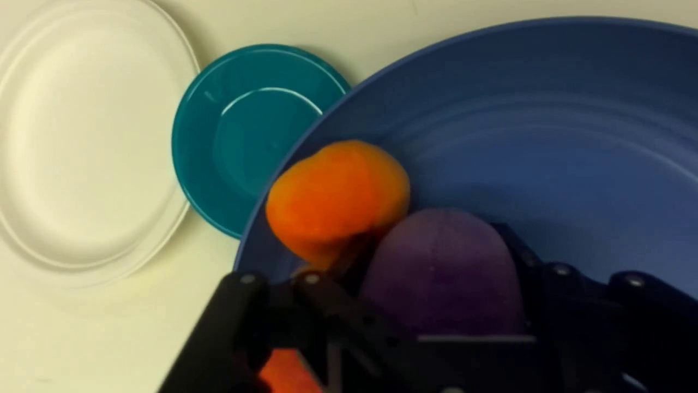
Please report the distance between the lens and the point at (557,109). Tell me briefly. The depth is 6.6 in.
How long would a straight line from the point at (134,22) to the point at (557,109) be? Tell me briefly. Somewhere around 9.1 in.
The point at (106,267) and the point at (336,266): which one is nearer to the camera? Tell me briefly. The point at (336,266) is closest.
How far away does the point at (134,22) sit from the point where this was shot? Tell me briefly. It's about 9.1 in away.
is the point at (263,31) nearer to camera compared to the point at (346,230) no
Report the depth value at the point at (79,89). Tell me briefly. Roughly 9.8 in.
